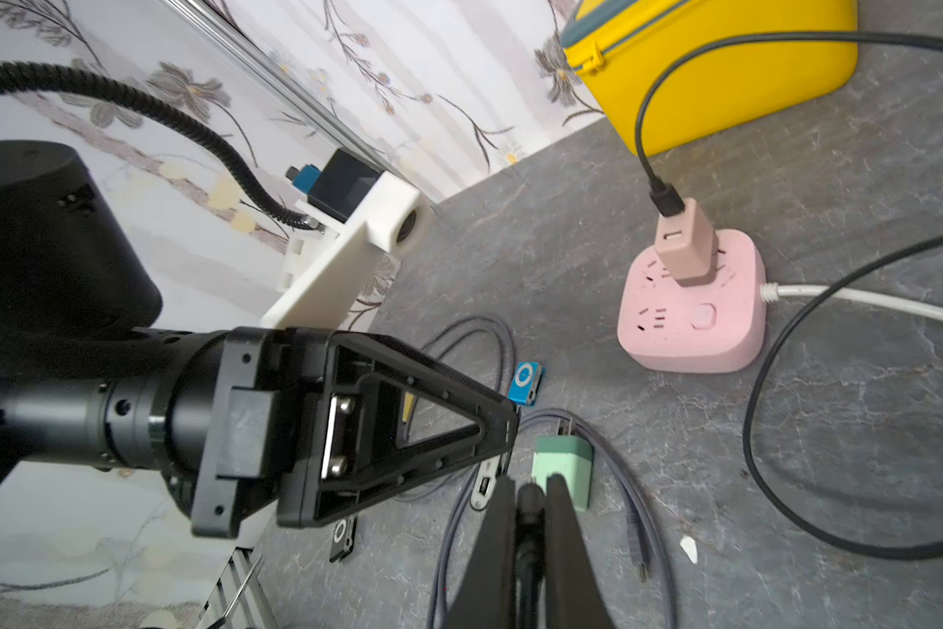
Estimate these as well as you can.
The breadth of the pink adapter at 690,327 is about 9.9 cm.
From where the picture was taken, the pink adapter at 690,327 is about 25.5 cm away.
